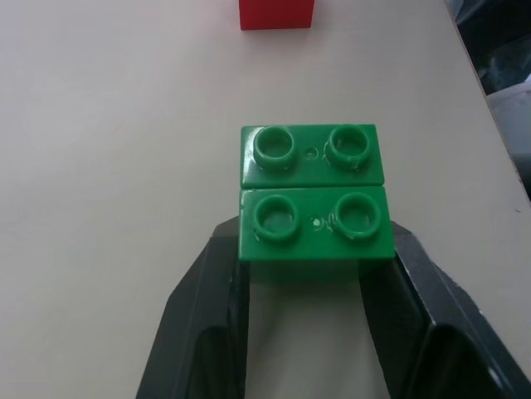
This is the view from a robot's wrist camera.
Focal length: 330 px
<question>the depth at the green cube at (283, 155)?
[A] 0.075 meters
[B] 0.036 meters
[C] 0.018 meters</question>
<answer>[A]</answer>
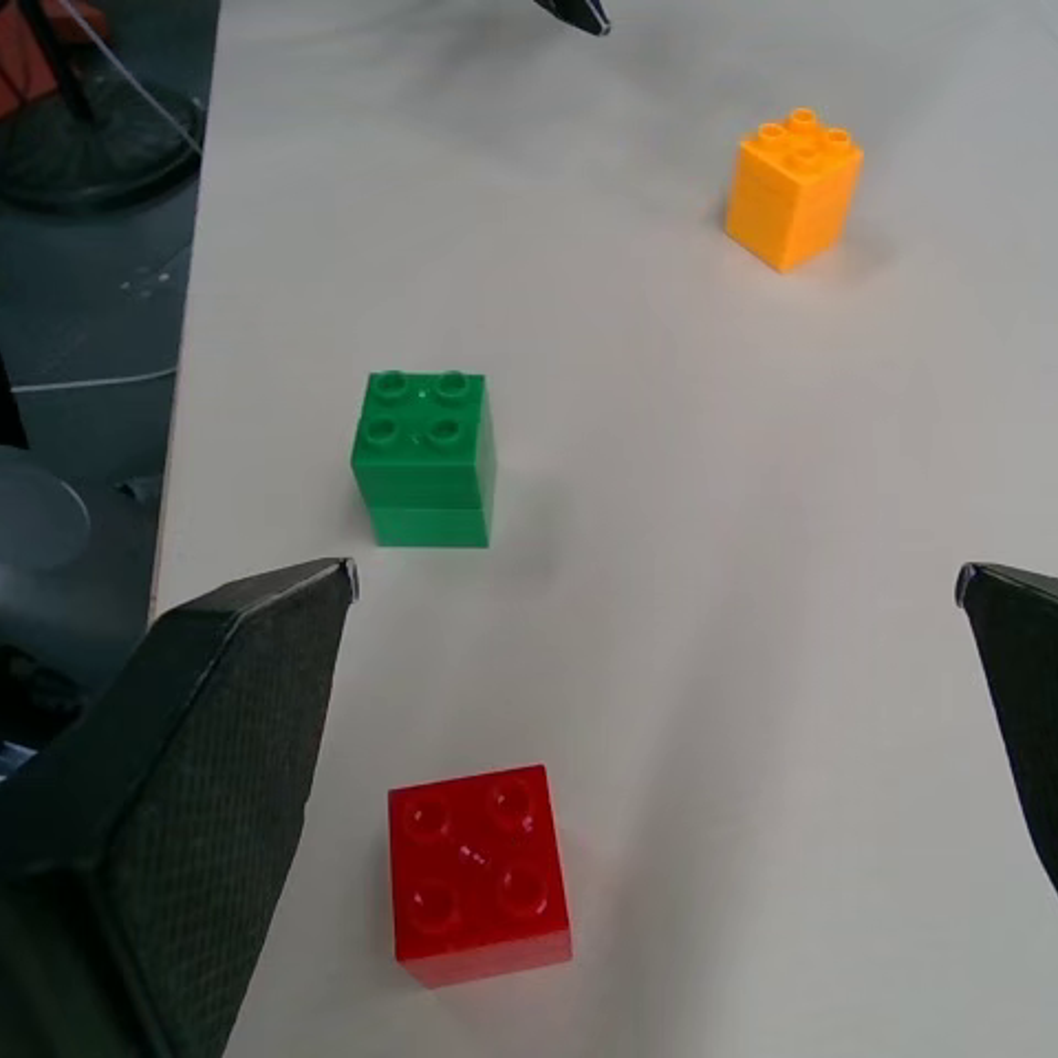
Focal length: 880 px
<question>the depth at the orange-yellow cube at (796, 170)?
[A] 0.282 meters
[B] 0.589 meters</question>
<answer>[A]</answer>
